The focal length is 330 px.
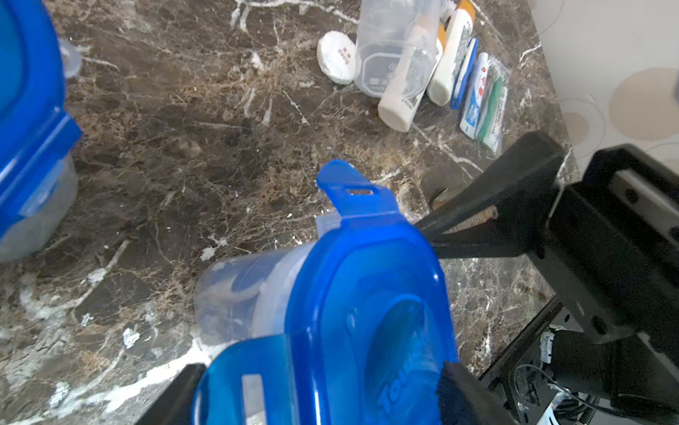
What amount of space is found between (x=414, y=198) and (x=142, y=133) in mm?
251

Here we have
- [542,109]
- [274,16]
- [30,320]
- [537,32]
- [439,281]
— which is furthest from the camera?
[537,32]

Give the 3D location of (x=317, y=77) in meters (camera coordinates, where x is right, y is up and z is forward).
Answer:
(-0.021, 0.115, 0.297)

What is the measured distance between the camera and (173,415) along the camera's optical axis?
74mm

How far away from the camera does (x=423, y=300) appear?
0.128 meters

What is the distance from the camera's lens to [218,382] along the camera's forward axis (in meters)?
0.084

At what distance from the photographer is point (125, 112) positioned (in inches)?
8.15

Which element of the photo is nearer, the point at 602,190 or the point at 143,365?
the point at 602,190

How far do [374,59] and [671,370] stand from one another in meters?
0.253

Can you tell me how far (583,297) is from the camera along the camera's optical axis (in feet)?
0.529

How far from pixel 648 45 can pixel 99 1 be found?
0.709 metres

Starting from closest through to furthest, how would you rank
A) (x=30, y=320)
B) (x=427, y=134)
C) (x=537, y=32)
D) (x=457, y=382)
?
(x=457, y=382), (x=30, y=320), (x=427, y=134), (x=537, y=32)

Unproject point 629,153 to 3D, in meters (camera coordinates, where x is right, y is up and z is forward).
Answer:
(0.120, 0.023, 0.144)

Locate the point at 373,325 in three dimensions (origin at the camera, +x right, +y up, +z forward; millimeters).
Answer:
(11, -34, 111)

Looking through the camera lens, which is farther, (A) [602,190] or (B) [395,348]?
(A) [602,190]

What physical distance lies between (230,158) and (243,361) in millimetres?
182

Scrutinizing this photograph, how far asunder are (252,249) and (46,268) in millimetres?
119

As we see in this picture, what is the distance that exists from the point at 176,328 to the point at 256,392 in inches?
5.86

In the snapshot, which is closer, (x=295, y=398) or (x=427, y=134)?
(x=295, y=398)

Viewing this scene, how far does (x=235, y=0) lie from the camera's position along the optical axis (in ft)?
0.849

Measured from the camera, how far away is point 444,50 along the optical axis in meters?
0.366

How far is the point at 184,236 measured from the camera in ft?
0.723

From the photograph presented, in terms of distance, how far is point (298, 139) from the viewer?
279 mm
